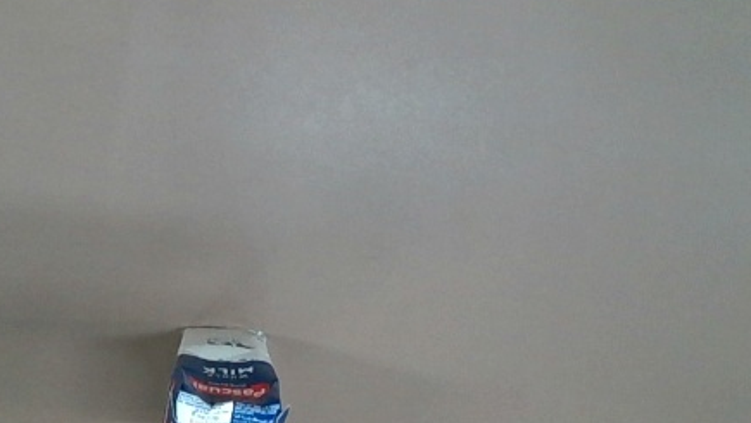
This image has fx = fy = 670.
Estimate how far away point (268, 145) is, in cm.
59.3
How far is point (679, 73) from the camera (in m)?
0.608
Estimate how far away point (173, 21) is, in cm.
57.6
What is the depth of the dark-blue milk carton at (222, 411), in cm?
41.9
